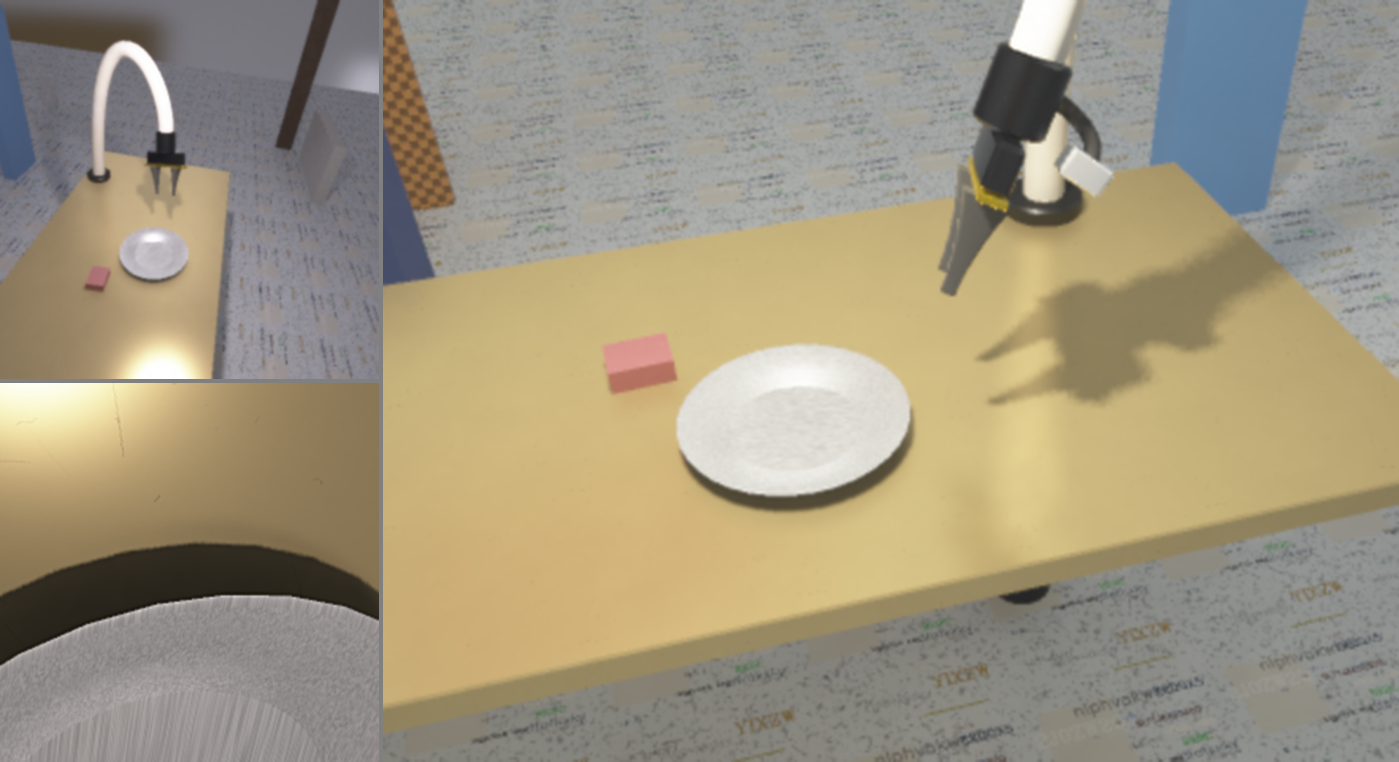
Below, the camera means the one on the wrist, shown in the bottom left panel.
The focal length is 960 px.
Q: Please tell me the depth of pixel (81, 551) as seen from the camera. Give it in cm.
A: ~24.1 centimetres
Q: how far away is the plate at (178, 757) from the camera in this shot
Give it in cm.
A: ~28.8 centimetres
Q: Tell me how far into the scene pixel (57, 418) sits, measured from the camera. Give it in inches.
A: ~8.6 inches
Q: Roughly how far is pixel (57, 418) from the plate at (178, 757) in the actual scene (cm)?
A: ~11.7 centimetres
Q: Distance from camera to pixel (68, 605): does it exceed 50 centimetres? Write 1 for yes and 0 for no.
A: 0
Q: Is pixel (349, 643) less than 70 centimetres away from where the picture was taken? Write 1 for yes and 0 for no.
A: 1
